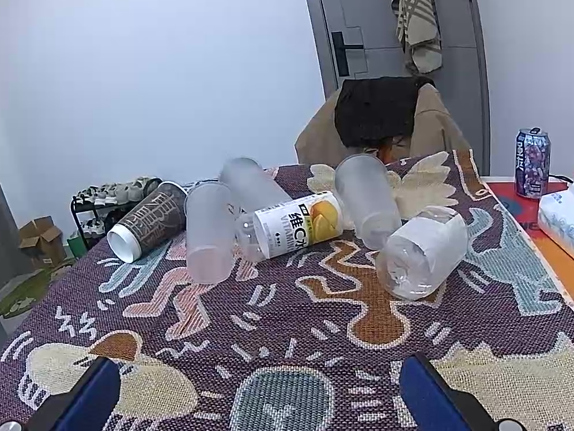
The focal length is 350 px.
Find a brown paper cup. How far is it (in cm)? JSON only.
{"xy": [147, 220], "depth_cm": 52.3}
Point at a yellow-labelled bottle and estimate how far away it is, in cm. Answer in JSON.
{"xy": [291, 227], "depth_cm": 42.7}
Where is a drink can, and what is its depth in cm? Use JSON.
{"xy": [532, 162], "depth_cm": 43.3}
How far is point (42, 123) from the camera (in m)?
2.017
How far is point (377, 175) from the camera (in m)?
0.468
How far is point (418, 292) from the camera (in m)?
0.316
